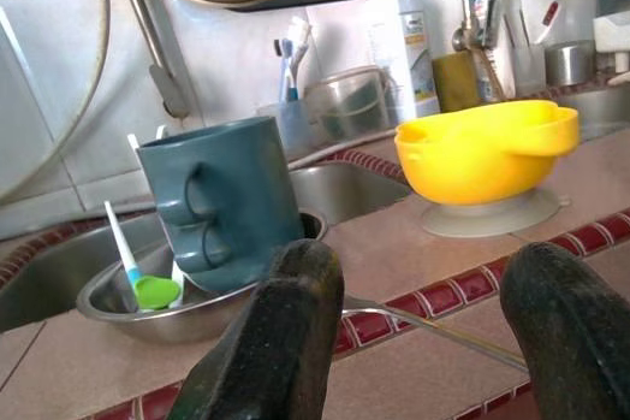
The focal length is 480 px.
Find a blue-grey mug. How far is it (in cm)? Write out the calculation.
Position in the image: (220, 183)
Endpoints: (162, 223), (293, 189)
Size in the image = √((293 - 162)² + (223 - 189)²) = 135 px
Physical size ≈ 7.9 cm
Distance from the camera = focal length × physical size / size in the image = 480 × 7.9 / 135 = 28.1 cm
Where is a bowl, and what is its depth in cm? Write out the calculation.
Position in the image: (482, 154)
Endpoints: (404, 169), (579, 137)
Size in the image = √((579 - 404)² + (169 - 137)²) = 178 px
Physical size ≈ 10.7 cm
Distance from the camera = focal length × physical size / size in the image = 480 × 10.7 / 178 = 28.9 cm
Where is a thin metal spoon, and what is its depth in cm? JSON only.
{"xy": [358, 305], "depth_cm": 25.1}
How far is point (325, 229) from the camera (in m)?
0.309
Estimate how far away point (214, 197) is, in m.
0.257
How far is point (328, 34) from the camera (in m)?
0.740
